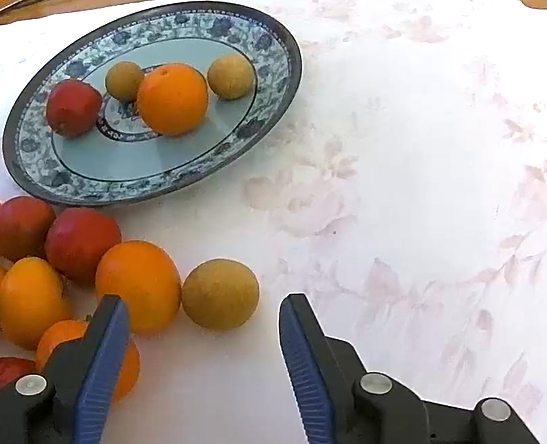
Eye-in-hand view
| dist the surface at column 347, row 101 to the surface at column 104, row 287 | 15.0 cm |
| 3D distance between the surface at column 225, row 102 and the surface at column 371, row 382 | 17.2 cm |
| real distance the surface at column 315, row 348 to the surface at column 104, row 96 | 20.9 cm |
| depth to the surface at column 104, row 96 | 23.1 cm |
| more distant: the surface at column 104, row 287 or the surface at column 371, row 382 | the surface at column 104, row 287 |
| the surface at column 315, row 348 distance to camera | 8.7 cm |
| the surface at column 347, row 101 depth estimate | 21.1 cm |
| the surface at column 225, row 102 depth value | 21.3 cm |
